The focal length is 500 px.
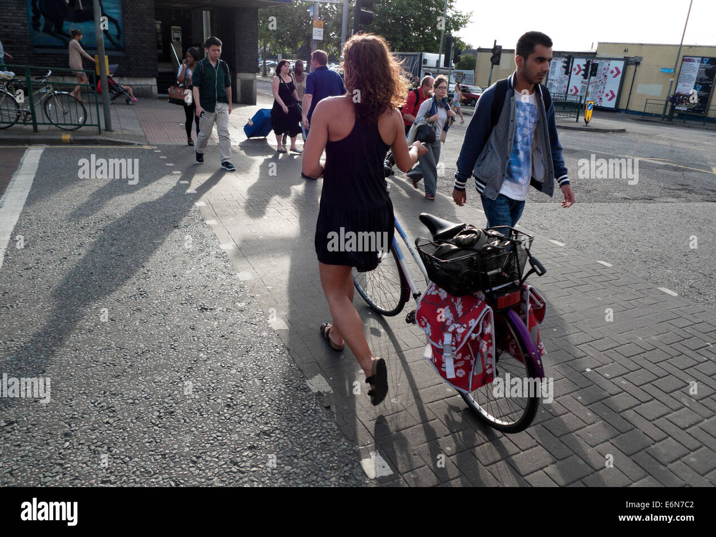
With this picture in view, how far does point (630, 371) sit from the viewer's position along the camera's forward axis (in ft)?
11.6

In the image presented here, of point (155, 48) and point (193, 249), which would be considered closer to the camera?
point (193, 249)

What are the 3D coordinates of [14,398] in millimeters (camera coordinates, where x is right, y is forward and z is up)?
(-1980, 2871, -750)

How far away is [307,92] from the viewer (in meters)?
8.32

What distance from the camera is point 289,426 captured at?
2791 mm

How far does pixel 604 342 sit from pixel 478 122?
1.98 metres

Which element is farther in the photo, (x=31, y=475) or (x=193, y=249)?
(x=193, y=249)

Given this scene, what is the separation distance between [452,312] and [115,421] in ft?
6.36

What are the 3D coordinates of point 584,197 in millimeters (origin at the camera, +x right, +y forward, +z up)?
(4224, 9309, 1318)

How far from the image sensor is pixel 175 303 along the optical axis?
412cm

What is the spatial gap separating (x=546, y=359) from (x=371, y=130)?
2.11 m

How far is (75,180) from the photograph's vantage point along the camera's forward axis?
7.66 m

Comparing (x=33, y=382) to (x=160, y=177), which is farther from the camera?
(x=160, y=177)

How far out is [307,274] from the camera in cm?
485

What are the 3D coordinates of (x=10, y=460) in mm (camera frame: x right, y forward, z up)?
(-1693, 2428, -938)

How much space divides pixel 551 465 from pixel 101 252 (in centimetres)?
454

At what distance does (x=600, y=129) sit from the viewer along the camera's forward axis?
76.4ft

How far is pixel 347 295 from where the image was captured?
10.5ft

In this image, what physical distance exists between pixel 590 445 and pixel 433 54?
33824mm

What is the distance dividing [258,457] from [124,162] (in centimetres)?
808

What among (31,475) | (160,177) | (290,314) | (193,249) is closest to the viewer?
(31,475)

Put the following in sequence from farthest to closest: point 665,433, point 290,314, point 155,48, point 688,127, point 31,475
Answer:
point 688,127 → point 155,48 → point 290,314 → point 665,433 → point 31,475

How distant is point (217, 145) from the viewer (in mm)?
11473
